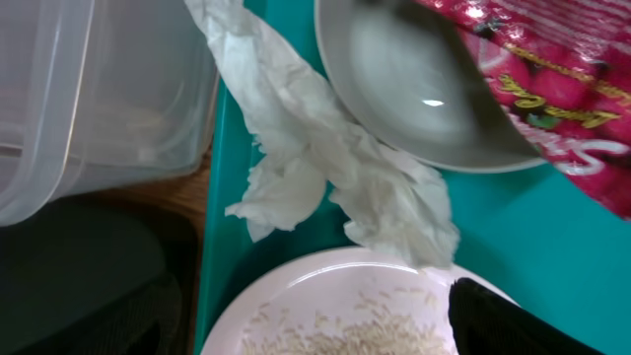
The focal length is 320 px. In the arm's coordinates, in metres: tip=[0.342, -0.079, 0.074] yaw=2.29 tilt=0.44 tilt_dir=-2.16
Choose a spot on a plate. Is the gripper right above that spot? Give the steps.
Plate: pixel (342, 300)
Spot straight below the gripper: (331, 235)
Error right in the picture ≈ 0.006 m
Error up in the picture ≈ -0.034 m
Picture right, in the arm's axes = (cos(yaw), sin(yaw)) = (cos(2.29), sin(2.29)) = (-0.659, 0.752)
Picture up, in the arm's axes = (-sin(yaw), cos(yaw)) = (-0.752, -0.659)
Move = error right · picture right + error up · picture up = 0.006 · (-0.659, 0.752) + (-0.034) · (-0.752, -0.659) = (0.022, 0.027) m
Target = tip + move = (0.342, -0.079) + (0.022, 0.027) = (0.364, -0.052) m
Length of the move = √(0.022² + 0.027²) = 0.035 m
Lined up (within 0.02 m)? 0.035 ≥ 0.02, so no
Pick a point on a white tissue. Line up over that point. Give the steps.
White tissue: pixel (318, 148)
Spot straight below the gripper: (331, 235)
Error right in the picture ≈ -0.003 m
Error up in the picture ≈ 0.045 m
Picture right, in the arm's axes = (cos(yaw), sin(yaw)) = (cos(2.29), sin(2.29)) = (-0.659, 0.752)
Picture up, in the arm's axes = (-sin(yaw), cos(yaw)) = (-0.752, -0.659)
Move = error right · picture right + error up · picture up = -0.003 · (-0.659, 0.752) + 0.045 · (-0.752, -0.659) = (-0.032, -0.032) m
Target = tip + move = (0.342, -0.079) + (-0.032, -0.032) = (0.310, -0.111) m
Length of the move = √((-0.032)² + (-0.032)²) = 0.045 m
Lined up before the move (within 0.02 m)? 0.045 ≥ 0.02, so no
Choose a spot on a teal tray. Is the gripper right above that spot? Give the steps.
Teal tray: pixel (546, 245)
Spot straight below the gripper: (331, 235)
Error right in the picture ≈ 0.108 m
Error up in the picture ≈ -0.001 m
Picture right, in the arm's axes = (cos(yaw), sin(yaw)) = (cos(2.29), sin(2.29)) = (-0.659, 0.752)
Picture up, in the arm's axes = (-sin(yaw), cos(yaw)) = (-0.752, -0.659)
Move = error right · picture right + error up · picture up = 0.108 · (-0.659, 0.752) + (-0.001) · (-0.752, -0.659) = (-0.070, 0.082) m
Target = tip + move = (0.342, -0.079) + (-0.070, 0.082) = (0.272, 0.003) m
Length of the move = √((-0.070)² + 0.082²) = 0.108 m
Lined up (within 0.02 m)? 0.108 ≥ 0.02, so no
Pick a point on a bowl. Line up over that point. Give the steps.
Bowl: pixel (406, 78)
Spot straight below the gripper: (331, 235)
Error right in the picture ≈ 0.037 m
Error up in the picture ≈ 0.083 m
Picture right, in the arm's axes = (cos(yaw), sin(yaw)) = (cos(2.29), sin(2.29)) = (-0.659, 0.752)
Picture up, in the arm's axes = (-sin(yaw), cos(yaw)) = (-0.752, -0.659)
Move = error right · picture right + error up · picture up = 0.037 · (-0.659, 0.752) + 0.083 · (-0.752, -0.659) = (-0.087, -0.027) m
Target = tip + move = (0.342, -0.079) + (-0.087, -0.027) = (0.255, -0.106) m
Length of the move = √((-0.087)² + (-0.027)²) = 0.091 m
Lined up before the move (within 0.02 m)? 0.091 ≥ 0.02, so no
